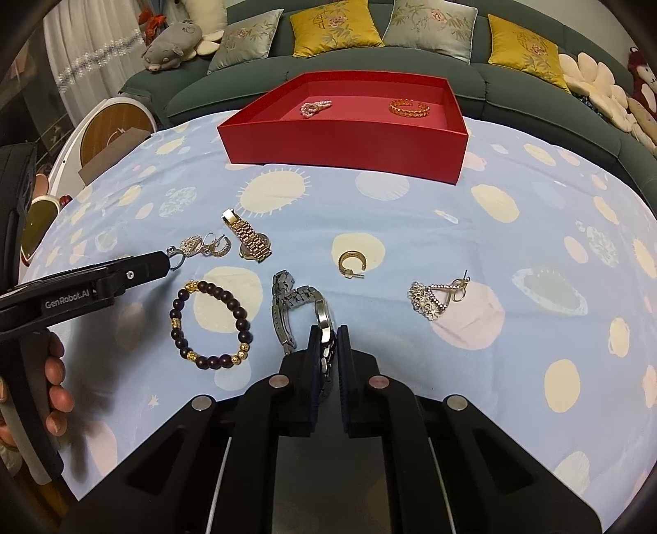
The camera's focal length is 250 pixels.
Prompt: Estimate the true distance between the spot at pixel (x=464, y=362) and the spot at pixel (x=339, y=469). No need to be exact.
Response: ~8 cm

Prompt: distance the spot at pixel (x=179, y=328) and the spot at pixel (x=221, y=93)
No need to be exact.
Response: ~107 cm

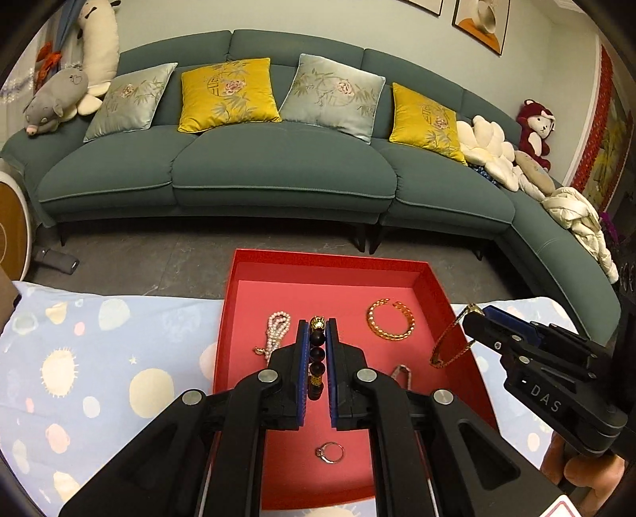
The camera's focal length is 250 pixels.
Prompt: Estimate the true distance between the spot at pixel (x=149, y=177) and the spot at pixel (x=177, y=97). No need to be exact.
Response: ~56 cm

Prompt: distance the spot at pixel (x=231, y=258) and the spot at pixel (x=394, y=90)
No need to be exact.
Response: ~113 cm

